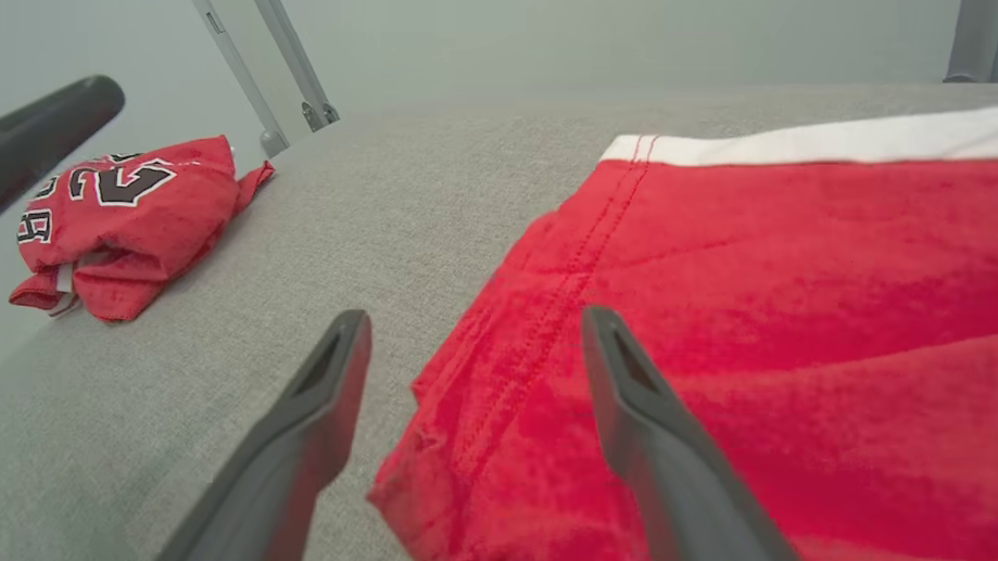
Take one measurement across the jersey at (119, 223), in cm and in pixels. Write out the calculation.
Actual span ≈ 18.9 cm
Edges: (27, 306), (218, 136)
Span in the image = sqrt((218 - 27)^2 + (306 - 136)^2) = 256 px
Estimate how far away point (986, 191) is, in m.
0.116
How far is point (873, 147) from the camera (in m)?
0.136
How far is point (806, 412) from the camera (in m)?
0.109
